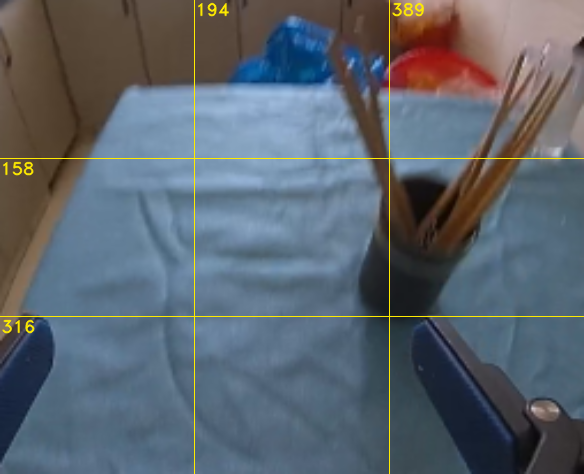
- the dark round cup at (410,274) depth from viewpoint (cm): 31.0
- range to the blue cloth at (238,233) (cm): 41.7
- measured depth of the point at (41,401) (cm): 28.1
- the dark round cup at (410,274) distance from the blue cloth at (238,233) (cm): 18.1
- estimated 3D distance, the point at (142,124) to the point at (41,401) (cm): 38.5
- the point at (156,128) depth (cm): 52.7
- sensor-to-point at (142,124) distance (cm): 53.4
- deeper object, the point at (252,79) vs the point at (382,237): point at (252,79)
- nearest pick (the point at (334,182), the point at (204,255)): point at (204,255)
